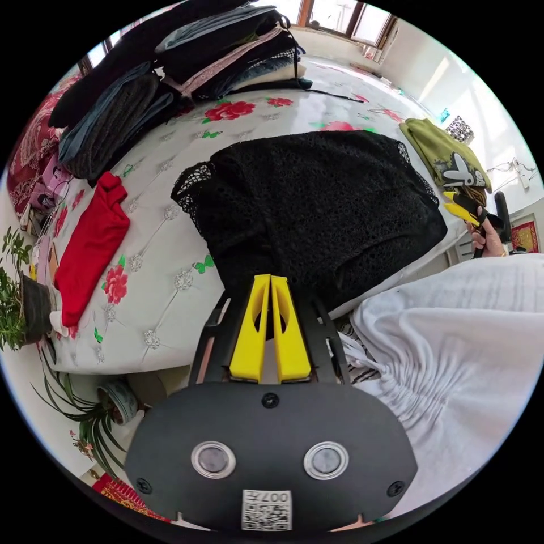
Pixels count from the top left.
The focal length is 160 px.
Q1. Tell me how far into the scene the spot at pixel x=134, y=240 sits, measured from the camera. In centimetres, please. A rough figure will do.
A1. Around 25 cm.

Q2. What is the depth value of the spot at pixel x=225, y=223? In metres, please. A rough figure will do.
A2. Around 0.23 m.

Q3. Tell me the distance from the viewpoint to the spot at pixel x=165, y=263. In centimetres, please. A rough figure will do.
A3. Around 25 cm.

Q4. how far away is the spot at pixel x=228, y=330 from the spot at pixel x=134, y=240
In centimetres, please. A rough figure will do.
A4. Around 34 cm.

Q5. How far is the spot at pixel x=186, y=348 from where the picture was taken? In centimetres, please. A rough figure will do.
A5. Around 23 cm.

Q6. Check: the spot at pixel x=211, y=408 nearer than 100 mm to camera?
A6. Yes.

